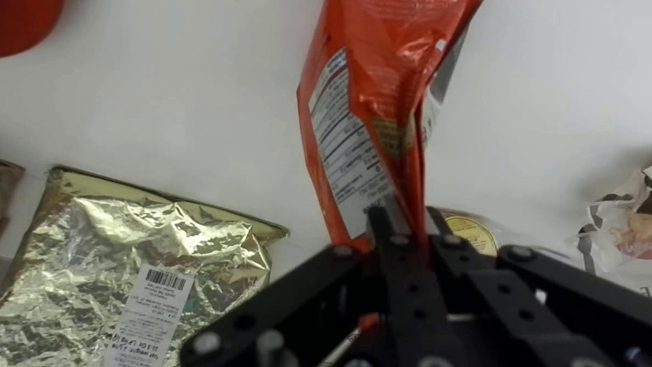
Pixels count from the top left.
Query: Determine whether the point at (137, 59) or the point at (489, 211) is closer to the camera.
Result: The point at (137, 59).
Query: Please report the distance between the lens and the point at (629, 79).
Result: About 9 inches.
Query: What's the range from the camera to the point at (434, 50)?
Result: About 6 inches.
